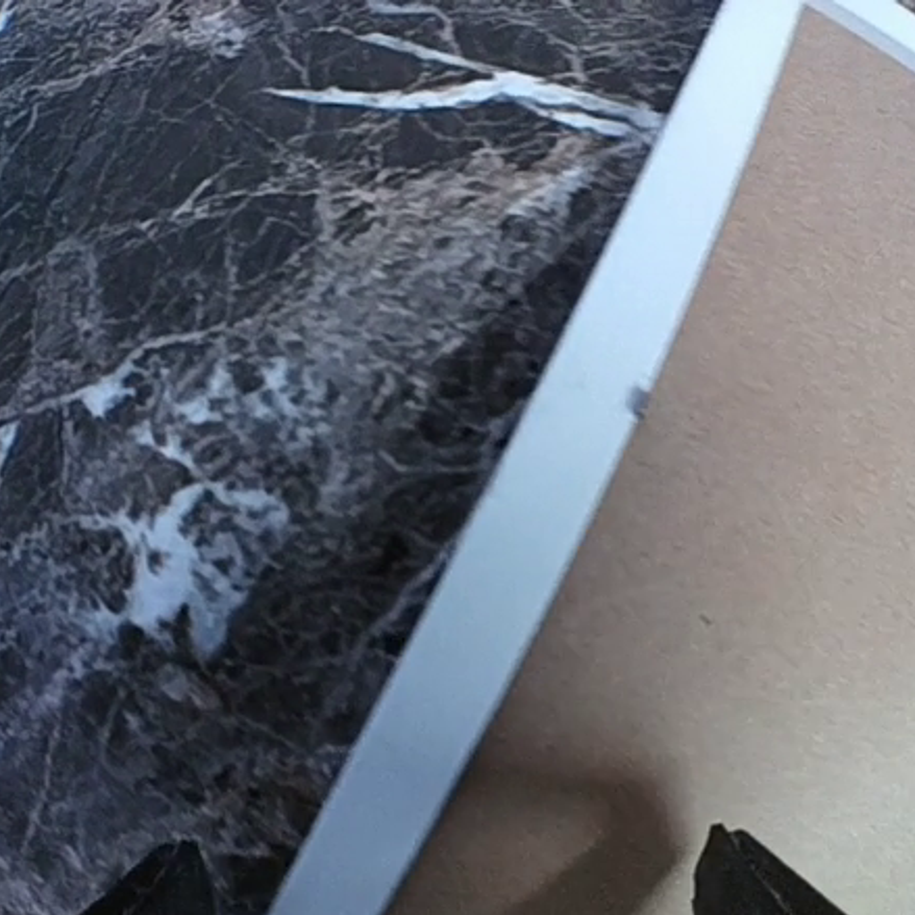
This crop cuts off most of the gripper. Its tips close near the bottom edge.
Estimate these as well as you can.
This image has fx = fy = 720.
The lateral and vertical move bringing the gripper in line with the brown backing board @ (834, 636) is 69 mm right and 18 mm up.
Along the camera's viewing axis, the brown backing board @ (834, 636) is 115 mm out.
